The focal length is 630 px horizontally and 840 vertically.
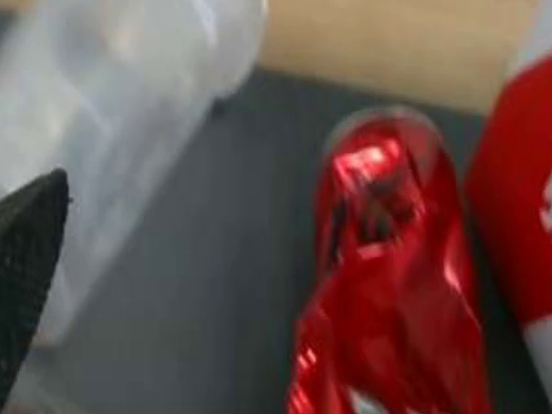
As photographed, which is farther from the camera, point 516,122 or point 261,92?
point 261,92

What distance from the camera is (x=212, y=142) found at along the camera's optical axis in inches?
11.51

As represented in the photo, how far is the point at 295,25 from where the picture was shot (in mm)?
372

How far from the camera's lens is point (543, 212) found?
22.8cm

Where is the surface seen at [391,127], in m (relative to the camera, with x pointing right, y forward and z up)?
(0.043, 0.236, 0.022)

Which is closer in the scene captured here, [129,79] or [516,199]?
[129,79]

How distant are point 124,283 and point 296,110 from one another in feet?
0.402

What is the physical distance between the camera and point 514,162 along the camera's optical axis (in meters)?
0.252

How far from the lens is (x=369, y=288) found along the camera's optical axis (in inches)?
7.69

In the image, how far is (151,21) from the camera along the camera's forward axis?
0.730 ft

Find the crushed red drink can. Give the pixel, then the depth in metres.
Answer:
[394,344], 0.185 metres

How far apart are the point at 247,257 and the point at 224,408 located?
0.055 meters

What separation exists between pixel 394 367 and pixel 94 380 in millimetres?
97

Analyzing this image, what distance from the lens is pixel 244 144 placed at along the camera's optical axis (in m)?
0.296

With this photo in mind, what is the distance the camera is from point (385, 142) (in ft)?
0.762

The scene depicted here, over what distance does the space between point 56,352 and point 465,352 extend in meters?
0.133

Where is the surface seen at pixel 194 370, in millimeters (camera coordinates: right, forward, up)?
(-28, 220, -42)

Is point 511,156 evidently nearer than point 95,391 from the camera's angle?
No
